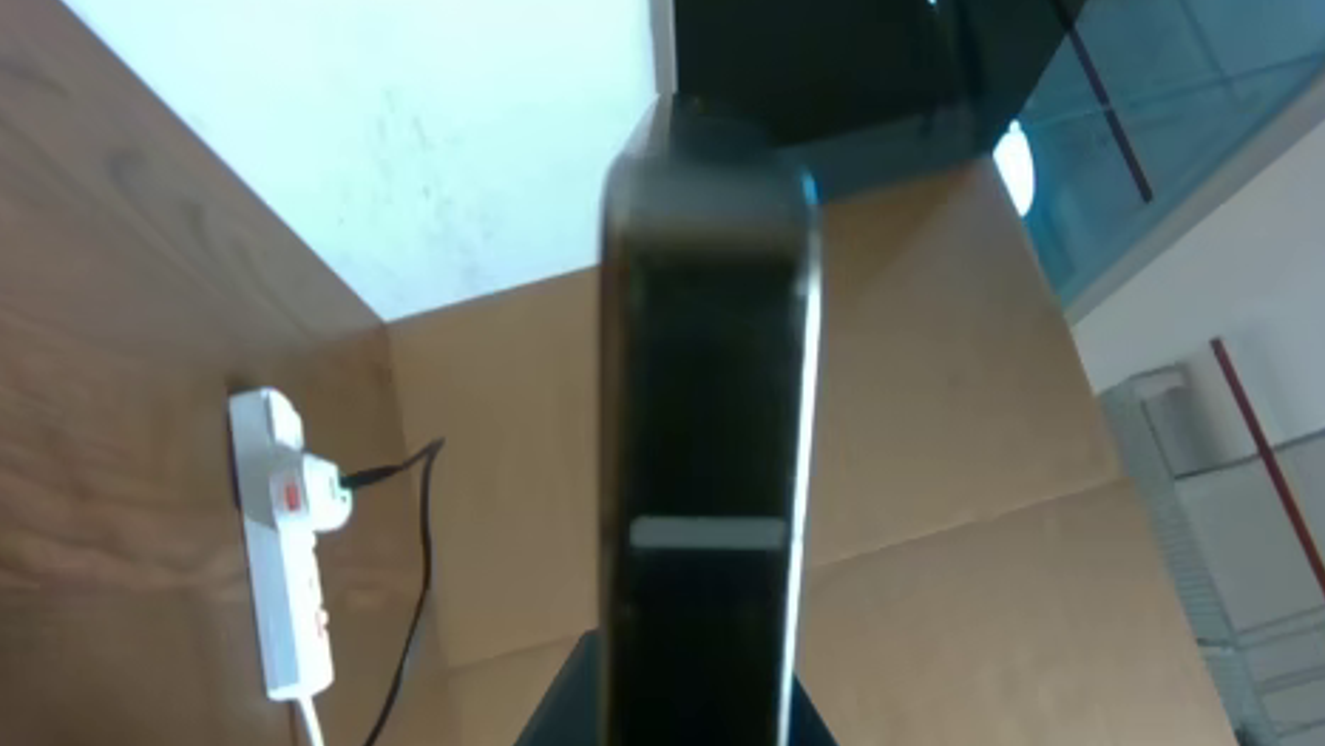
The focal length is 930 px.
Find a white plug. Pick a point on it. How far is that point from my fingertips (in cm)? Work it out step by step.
Where the fingertips would meet: at (672, 679), depth ≈ 9.5 cm
White plug: at (287, 480), depth ≈ 60.1 cm
Forward = object depth − fingertip depth = 60.1 − 9.5 = 50.6 cm
Right of the fingertips ≈ -25.6 cm
Down from the fingertips ≈ 5.0 cm
Total distance = √(forward² + right² + down²) = √(50.6² + (-25.6)² + 5.0²) = 56.9 cm
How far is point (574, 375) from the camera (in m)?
1.08
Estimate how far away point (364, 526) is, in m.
0.85
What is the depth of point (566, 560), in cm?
102.3
